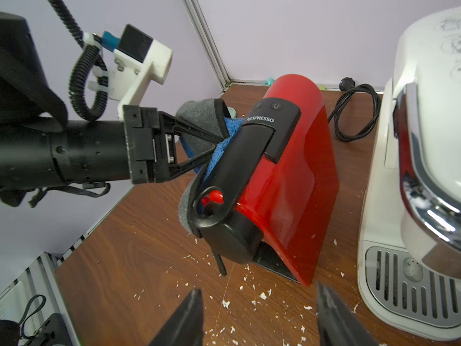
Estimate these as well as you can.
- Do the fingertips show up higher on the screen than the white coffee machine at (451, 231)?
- no
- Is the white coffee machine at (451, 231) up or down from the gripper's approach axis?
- up
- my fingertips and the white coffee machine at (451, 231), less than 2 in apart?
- no
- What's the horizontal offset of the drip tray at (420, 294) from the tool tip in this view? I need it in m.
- right: 0.189 m
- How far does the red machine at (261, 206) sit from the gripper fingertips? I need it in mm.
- approximately 88 mm
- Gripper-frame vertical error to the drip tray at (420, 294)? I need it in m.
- down: 0.124 m
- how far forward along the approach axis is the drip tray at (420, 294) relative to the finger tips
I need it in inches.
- approximately 3.8 in
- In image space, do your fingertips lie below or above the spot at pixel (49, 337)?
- above
